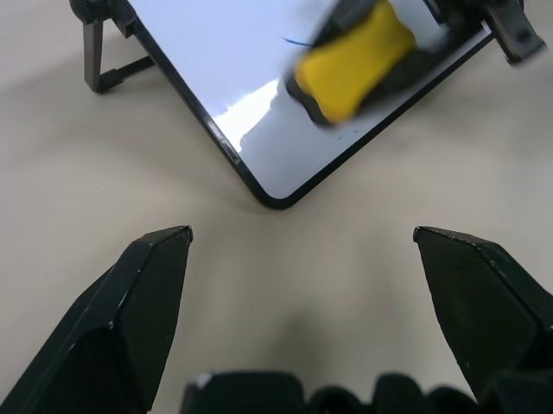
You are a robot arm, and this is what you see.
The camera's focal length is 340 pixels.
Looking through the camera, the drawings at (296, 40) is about 6.9 inches away.
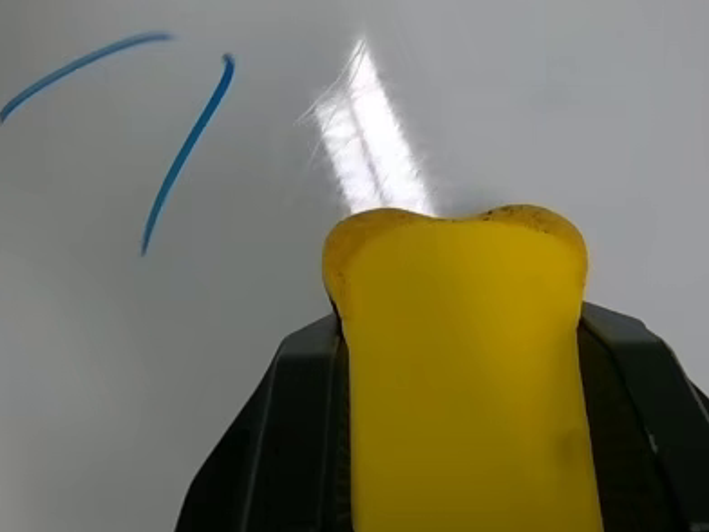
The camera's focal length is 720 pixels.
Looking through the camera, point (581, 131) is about 4.9 inches away.
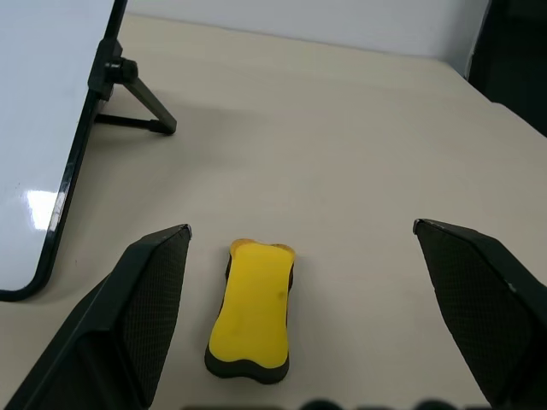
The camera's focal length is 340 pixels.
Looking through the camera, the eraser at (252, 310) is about 6.0 inches away.
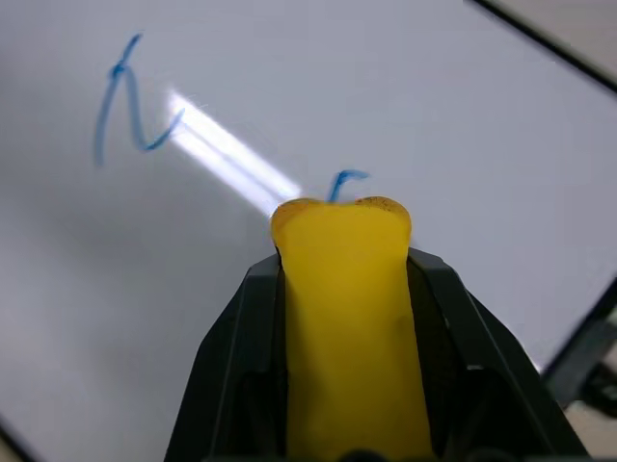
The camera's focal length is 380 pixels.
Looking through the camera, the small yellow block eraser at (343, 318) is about 3.2 inches away.
